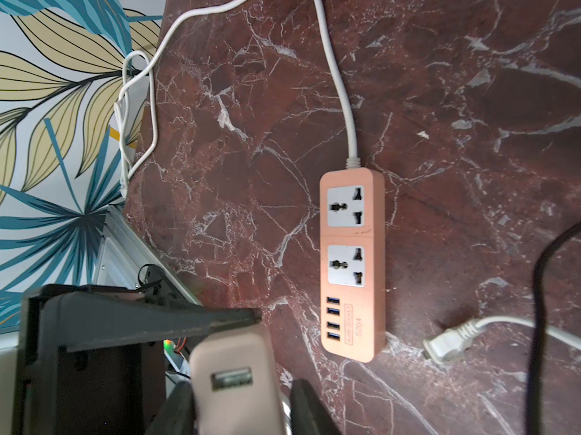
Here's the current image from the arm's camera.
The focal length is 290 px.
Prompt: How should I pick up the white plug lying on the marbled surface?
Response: Grip its plastic body, not the cord

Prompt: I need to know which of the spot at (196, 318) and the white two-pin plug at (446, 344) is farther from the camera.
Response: Looks like the white two-pin plug at (446, 344).

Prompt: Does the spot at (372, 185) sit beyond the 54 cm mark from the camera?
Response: No

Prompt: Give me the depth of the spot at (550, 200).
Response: Looks like 23.1 cm.

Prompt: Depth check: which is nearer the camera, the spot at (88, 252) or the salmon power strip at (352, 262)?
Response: The salmon power strip at (352, 262) is closer.

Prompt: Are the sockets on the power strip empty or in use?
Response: Empty

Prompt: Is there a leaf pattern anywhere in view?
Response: Yes, at the left side

